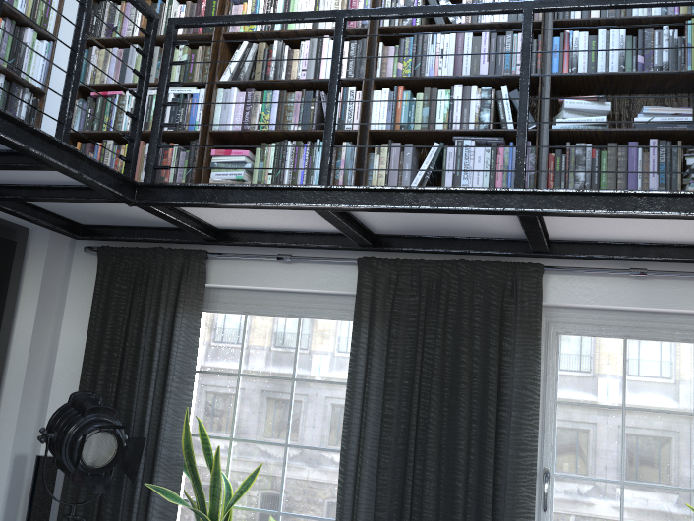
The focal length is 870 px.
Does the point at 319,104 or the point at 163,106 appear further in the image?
the point at 319,104

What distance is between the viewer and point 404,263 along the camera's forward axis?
442 centimetres

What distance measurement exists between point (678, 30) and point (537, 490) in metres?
2.34

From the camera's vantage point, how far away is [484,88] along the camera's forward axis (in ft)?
14.1

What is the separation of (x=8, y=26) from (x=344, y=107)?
1.69 meters

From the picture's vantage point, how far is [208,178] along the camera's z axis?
470cm

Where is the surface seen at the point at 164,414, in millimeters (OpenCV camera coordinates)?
(-967, 812, 4677)

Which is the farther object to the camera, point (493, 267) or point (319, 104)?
point (319, 104)

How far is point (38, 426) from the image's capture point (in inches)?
193

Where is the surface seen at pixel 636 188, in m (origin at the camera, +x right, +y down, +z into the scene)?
(1.34, -0.33, 4.01)

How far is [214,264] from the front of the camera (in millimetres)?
4840

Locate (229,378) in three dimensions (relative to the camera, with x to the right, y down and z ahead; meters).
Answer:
(-0.65, 0.65, 4.84)

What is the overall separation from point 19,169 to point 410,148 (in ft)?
6.08

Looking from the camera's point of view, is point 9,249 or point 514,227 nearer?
point 514,227

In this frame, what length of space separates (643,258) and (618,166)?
0.45m

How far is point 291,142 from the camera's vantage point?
4.58 metres

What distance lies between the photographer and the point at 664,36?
410 cm

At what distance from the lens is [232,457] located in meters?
4.75

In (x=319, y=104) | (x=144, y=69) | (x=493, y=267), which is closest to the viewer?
(x=144, y=69)

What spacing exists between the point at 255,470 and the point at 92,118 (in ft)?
7.07

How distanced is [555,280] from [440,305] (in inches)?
22.7

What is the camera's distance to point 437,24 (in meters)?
4.42

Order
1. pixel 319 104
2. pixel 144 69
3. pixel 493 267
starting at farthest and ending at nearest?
pixel 319 104, pixel 493 267, pixel 144 69
